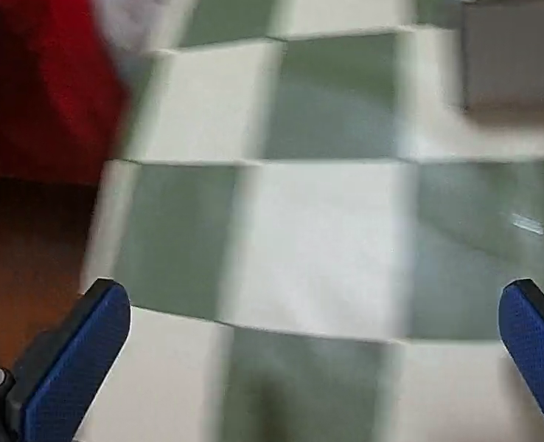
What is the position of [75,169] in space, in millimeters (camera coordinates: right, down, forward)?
(-270, -62, 576)

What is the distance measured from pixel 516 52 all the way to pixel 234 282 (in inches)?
6.20

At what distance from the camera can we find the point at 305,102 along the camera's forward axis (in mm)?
227

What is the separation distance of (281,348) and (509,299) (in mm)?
107

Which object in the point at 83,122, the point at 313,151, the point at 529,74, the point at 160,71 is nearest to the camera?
the point at 529,74

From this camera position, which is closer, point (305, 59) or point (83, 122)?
point (305, 59)

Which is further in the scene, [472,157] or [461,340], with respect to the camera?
[472,157]

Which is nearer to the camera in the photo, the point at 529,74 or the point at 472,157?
the point at 529,74

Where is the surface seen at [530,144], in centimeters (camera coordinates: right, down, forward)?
(11.6, -3.1, 17.8)

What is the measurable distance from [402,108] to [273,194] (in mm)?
75

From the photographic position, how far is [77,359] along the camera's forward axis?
3.45 inches

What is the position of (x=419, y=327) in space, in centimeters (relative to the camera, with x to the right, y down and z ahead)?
(5.8, 4.5, 17.3)

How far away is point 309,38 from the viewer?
0.24 metres

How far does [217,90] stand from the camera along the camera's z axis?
251mm

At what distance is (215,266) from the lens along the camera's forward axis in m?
0.21

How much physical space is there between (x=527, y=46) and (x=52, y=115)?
489 mm

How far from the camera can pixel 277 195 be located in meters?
0.21

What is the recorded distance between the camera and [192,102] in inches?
10.01

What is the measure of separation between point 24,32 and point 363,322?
1.361ft

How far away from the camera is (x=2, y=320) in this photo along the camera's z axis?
0.87 meters

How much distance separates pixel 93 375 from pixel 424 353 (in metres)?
0.13

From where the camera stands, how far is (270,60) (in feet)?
0.80

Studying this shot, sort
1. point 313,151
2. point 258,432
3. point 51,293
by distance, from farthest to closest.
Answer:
point 51,293 > point 313,151 > point 258,432
